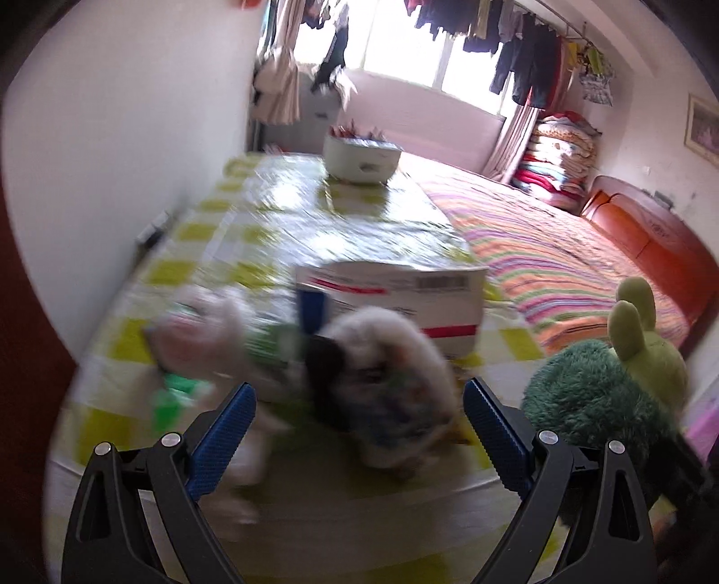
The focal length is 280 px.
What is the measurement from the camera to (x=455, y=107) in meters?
2.150

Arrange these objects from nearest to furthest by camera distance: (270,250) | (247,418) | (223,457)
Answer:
1. (223,457)
2. (247,418)
3. (270,250)

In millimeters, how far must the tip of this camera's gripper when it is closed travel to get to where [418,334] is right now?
37

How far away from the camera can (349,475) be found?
0.174m

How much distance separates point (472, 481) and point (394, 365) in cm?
14.7

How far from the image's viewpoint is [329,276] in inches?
7.21

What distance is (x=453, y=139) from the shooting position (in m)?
2.378

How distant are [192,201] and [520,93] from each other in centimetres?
272.9

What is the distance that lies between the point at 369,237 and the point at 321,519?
1.361 feet

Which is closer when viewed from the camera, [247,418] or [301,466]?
[247,418]

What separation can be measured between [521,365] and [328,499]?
0.885 feet

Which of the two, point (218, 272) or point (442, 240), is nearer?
point (218, 272)

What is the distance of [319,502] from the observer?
6.03 inches

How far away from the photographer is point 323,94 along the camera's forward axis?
1521 mm

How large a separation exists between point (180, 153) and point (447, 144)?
2.599 meters

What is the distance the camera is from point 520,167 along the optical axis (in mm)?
2306

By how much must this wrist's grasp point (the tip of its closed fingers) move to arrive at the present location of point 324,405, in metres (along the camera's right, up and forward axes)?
(-0.018, -0.017, 0.005)

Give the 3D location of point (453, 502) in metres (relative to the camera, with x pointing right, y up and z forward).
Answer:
(0.072, -0.153, 0.164)

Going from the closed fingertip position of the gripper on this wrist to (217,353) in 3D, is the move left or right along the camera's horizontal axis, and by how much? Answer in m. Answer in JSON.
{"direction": "left", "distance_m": 0.071}

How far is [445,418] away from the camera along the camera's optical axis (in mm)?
135

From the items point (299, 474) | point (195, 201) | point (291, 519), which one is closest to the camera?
point (291, 519)

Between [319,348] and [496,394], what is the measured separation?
0.719 ft

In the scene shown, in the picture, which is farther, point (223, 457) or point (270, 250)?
point (270, 250)

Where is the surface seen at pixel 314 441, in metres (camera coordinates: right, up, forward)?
(-0.034, -0.103, 0.189)

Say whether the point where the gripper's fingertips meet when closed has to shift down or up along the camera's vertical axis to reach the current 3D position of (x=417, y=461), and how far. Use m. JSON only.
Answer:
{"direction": "down", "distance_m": 0.071}

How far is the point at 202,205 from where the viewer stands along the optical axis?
1.480 feet

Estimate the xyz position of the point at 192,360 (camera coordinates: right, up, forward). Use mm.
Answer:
(-80, -26, 114)
